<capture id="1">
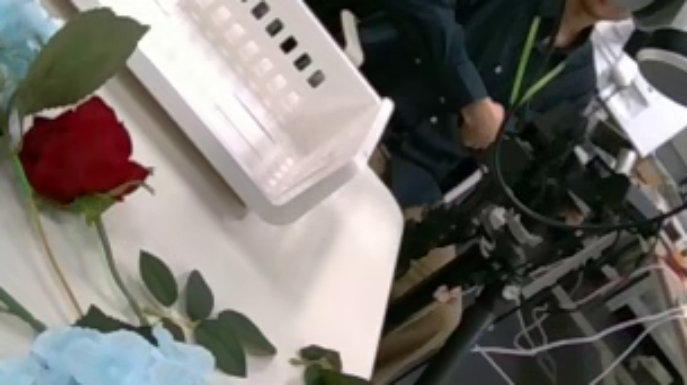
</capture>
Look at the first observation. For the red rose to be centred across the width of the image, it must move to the right.
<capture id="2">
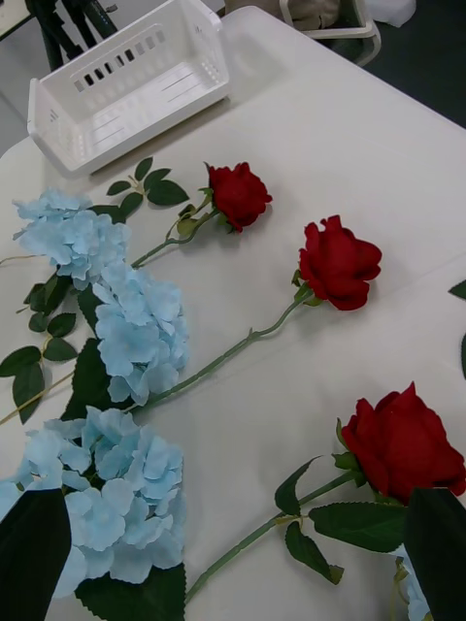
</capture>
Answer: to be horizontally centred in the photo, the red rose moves left.
